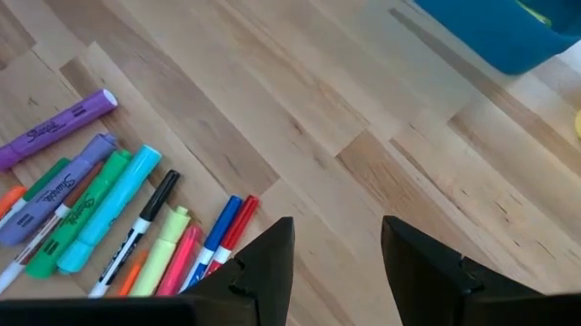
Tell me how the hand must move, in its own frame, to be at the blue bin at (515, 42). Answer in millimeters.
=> Right 150 mm, then up 67 mm, then forward 170 mm
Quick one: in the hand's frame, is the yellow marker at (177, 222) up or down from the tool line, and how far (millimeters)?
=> Down 71 mm
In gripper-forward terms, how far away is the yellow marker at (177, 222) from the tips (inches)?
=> 5.2 in
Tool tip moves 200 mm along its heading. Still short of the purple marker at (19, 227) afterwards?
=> No
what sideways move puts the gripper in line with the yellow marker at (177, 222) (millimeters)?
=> Left 120 mm
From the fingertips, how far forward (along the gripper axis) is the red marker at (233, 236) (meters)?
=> 0.128 m
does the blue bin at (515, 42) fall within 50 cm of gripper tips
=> Yes
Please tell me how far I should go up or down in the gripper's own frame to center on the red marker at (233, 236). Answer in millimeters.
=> Down 82 mm
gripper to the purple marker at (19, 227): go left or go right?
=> Left
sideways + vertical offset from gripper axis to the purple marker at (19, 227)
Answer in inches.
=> Left 10.0 in, then down 3.1 in
